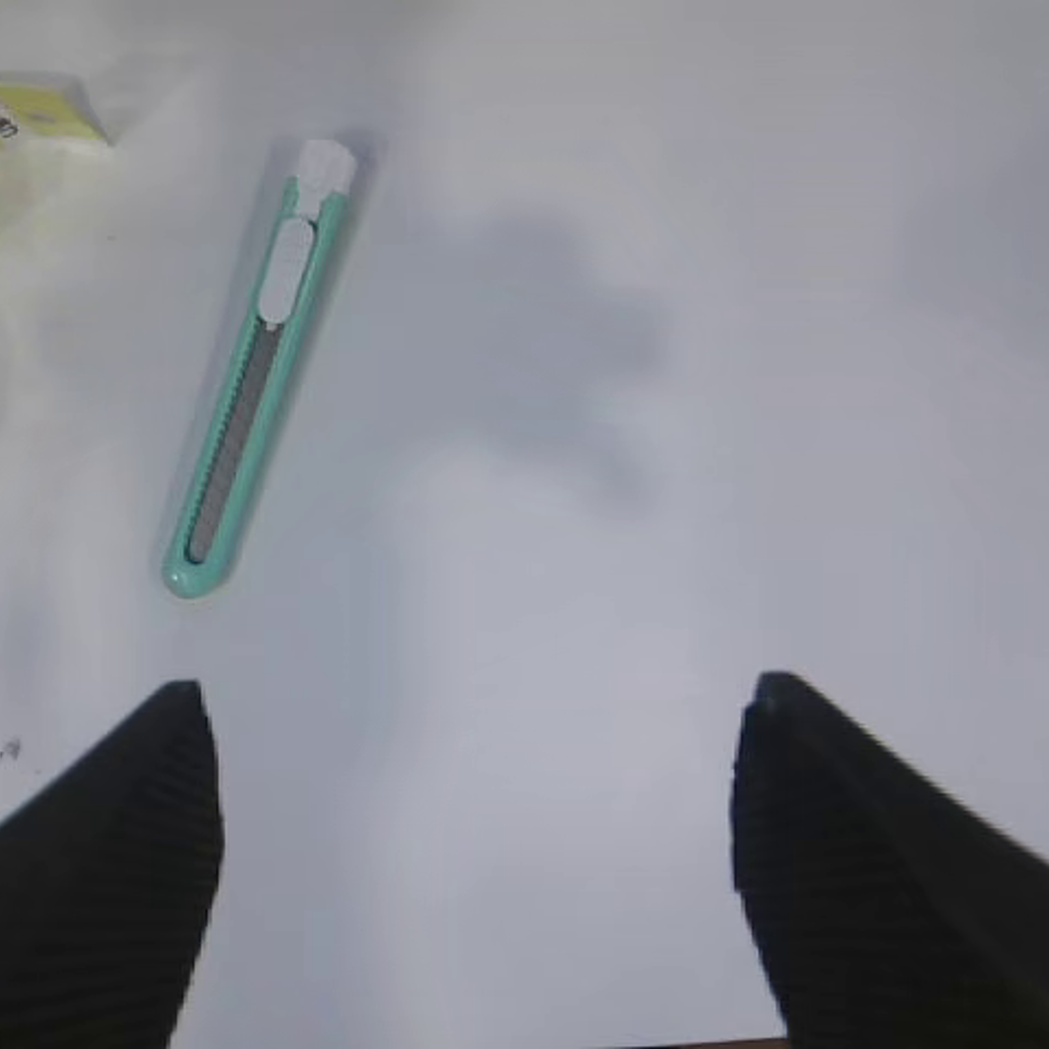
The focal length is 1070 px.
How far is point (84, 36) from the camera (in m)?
0.29
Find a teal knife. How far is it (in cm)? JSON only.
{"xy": [252, 385], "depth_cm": 28.5}
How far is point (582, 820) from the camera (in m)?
0.29
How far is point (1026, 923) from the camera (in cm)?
7.2
